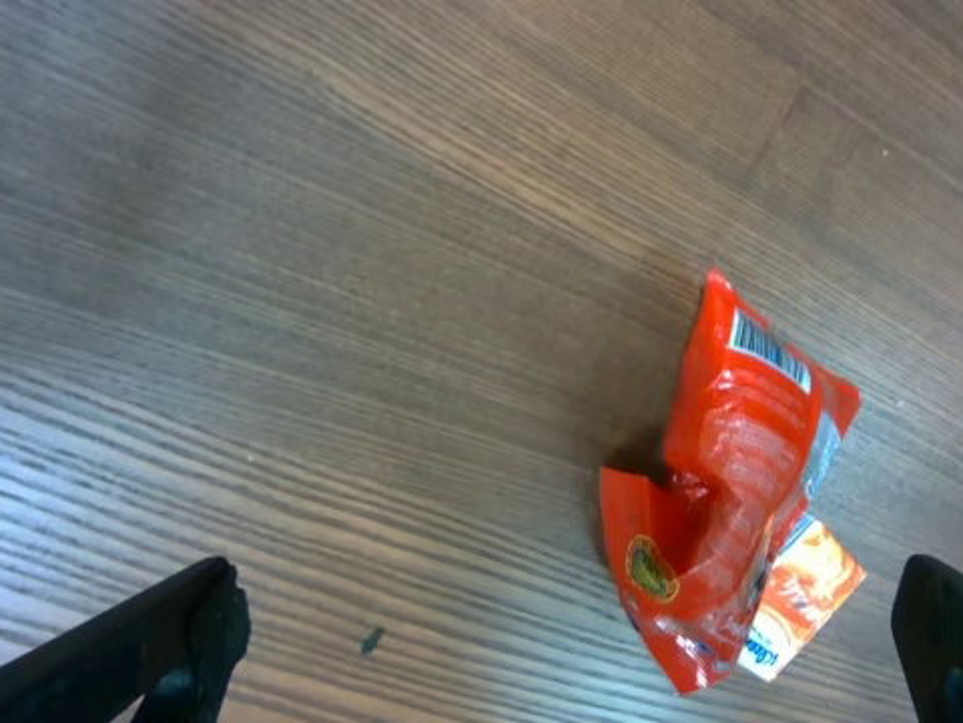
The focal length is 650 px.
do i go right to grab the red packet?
Yes.
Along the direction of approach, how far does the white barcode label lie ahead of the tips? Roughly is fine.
About 16 centimeters.
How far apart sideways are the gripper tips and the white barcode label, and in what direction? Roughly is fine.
8 centimeters right.
